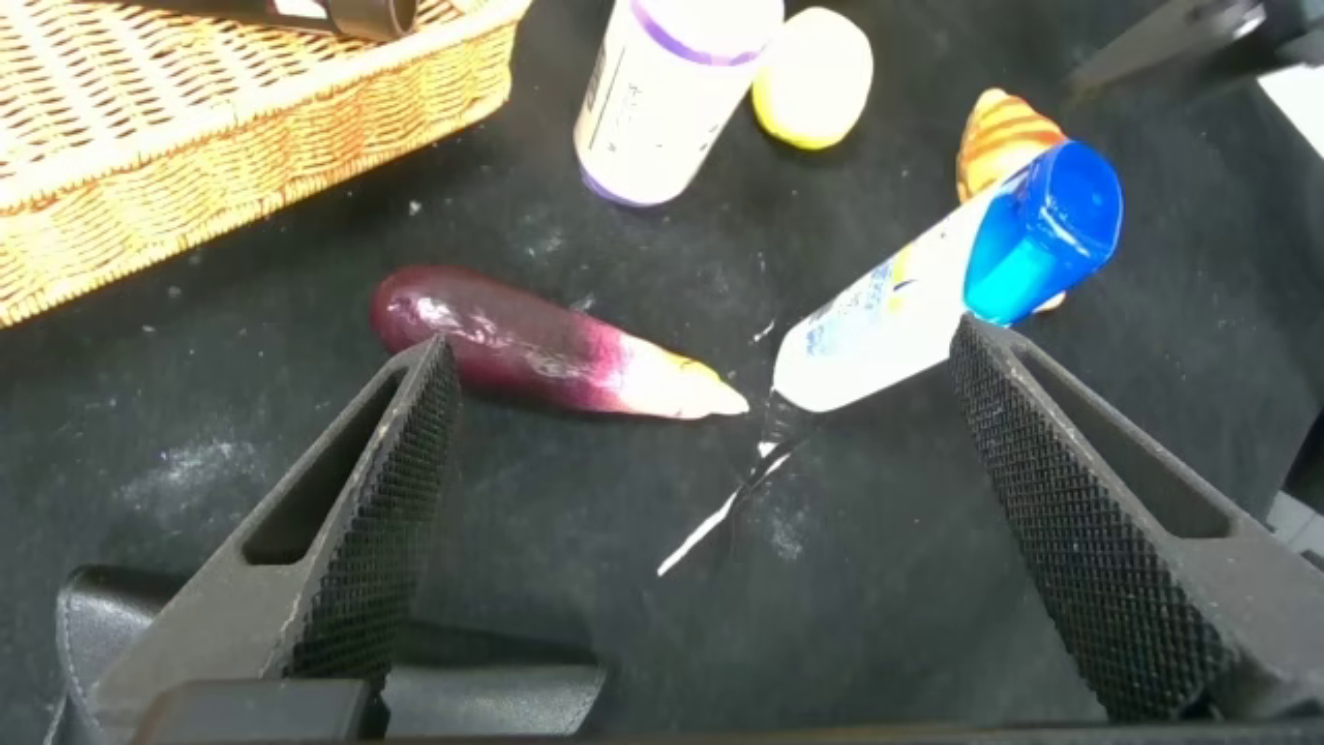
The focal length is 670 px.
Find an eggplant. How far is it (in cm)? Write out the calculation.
Location: (526, 346)
Endpoints: (374, 292), (710, 415)
Size in the image = √((710 - 374)² + (415 - 292)²) = 358 px
Physical size ≈ 15.3 cm
Distance from the camera = focal length × physical size / size in the image = 670 × 15.3 / 358 = 28.6 cm
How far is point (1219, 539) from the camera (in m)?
0.07
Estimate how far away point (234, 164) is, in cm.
25.0
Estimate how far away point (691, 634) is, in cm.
28.8
